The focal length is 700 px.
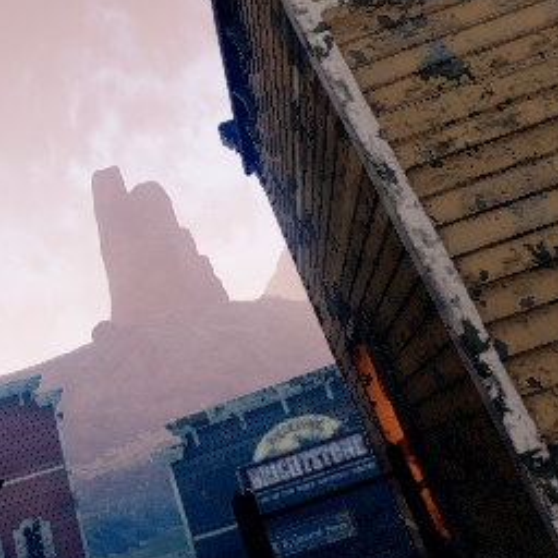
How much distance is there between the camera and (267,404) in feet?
91.3

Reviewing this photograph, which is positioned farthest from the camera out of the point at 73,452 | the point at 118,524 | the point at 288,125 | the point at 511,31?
the point at 73,452

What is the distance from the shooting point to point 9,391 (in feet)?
102

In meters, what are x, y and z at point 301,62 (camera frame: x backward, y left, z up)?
(-5.78, -0.19, 1.83)

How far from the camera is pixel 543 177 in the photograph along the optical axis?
16.1 ft

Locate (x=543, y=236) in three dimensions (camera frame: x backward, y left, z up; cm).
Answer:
(-484, -159, 32)

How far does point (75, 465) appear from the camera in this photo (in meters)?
76.8

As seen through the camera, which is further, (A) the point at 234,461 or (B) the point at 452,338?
(A) the point at 234,461

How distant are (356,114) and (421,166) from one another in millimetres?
561

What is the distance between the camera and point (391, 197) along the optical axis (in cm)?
488

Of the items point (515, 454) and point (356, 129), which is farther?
point (356, 129)

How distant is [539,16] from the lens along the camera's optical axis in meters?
5.20

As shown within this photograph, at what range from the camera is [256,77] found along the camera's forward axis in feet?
28.9

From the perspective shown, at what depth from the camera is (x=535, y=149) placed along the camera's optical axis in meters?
4.96

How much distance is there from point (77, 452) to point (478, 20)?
80323mm

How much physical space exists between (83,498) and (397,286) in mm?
69080

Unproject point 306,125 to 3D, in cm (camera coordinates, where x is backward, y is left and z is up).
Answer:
(-680, -25, 150)

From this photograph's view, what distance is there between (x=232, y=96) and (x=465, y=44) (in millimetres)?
5601

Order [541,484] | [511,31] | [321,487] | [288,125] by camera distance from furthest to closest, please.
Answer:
1. [321,487]
2. [288,125]
3. [511,31]
4. [541,484]

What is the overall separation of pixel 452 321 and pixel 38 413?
29.6 metres

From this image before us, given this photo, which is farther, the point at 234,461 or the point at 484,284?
the point at 234,461

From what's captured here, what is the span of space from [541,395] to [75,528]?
29.3 metres

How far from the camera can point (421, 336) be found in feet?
19.0
